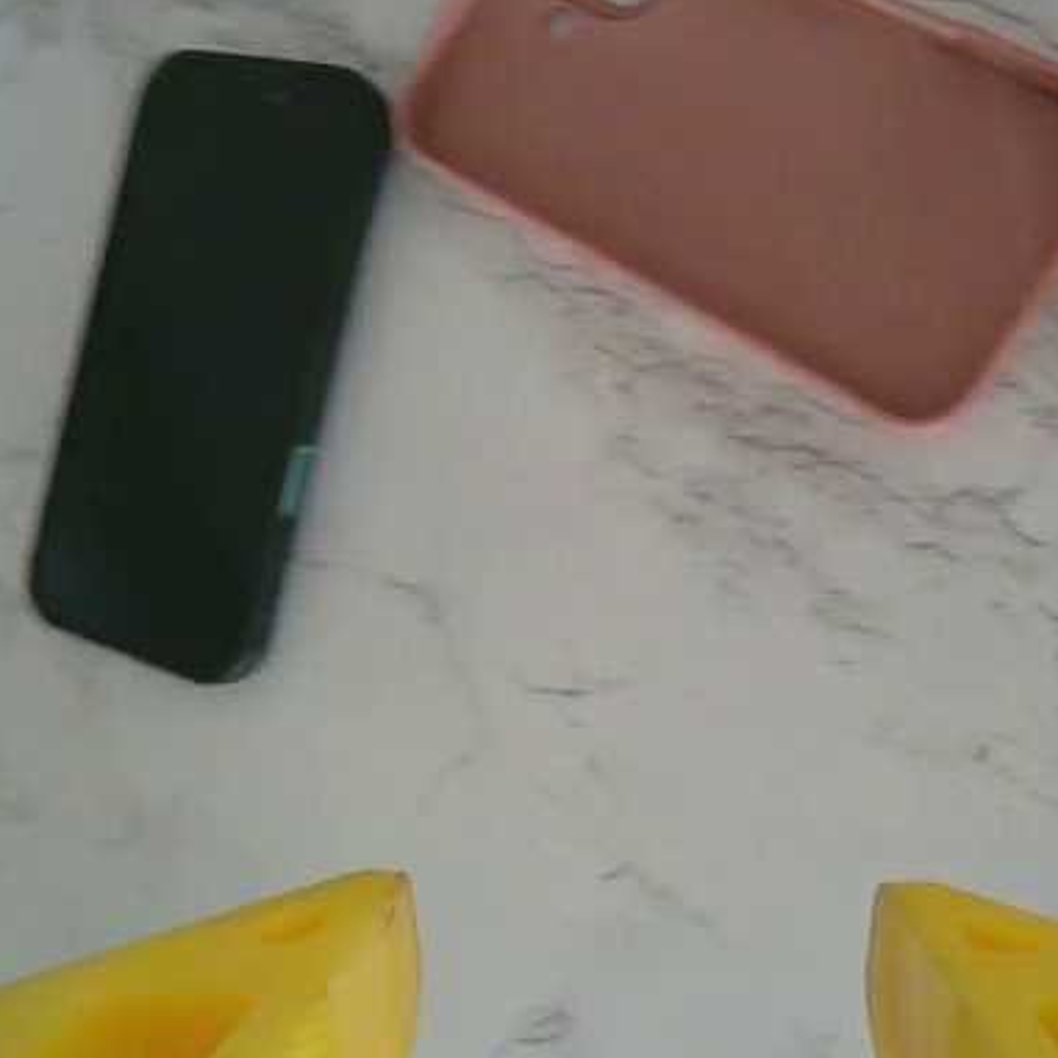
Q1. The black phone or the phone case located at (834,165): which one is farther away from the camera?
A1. the black phone

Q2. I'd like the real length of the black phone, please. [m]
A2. 0.148 metres

